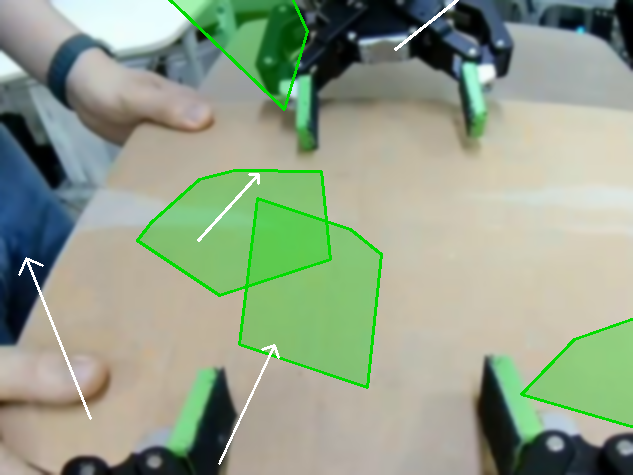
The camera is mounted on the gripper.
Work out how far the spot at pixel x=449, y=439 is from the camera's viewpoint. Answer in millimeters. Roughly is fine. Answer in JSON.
{"value_mm": 138}

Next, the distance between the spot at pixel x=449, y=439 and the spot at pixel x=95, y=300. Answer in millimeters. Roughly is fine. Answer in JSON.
{"value_mm": 156}

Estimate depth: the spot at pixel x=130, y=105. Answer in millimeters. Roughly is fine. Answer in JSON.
{"value_mm": 287}

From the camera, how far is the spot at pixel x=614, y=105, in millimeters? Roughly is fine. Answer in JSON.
{"value_mm": 459}

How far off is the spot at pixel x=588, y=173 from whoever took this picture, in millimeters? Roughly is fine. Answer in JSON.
{"value_mm": 222}

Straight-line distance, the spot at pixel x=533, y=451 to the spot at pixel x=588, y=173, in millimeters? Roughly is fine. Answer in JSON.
{"value_mm": 185}

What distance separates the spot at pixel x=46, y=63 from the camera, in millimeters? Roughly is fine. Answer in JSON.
{"value_mm": 306}

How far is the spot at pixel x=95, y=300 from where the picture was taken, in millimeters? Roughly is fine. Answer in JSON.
{"value_mm": 190}

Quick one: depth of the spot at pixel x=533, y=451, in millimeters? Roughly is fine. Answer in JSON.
{"value_mm": 91}

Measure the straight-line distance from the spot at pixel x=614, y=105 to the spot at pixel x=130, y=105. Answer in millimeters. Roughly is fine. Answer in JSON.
{"value_mm": 514}

